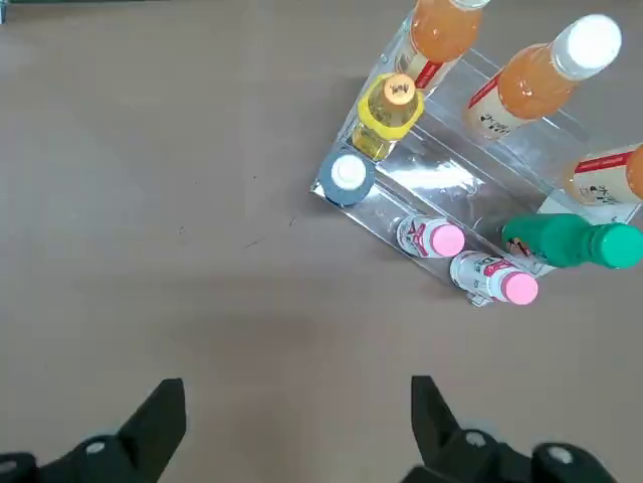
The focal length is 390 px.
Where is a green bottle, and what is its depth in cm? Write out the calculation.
Position in the image: (564, 240)
Edge pixels: (572, 266), (573, 215)
Size in the image = √((573 - 572)² + (266 - 215)²) = 51 px
True size ≈ 5.8 cm
Distance = focal length · true size / size in the image = 390 · 5.8 / 51 = 44.4 cm
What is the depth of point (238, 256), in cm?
68.0
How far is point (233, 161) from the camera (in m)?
0.670
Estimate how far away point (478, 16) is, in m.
0.322
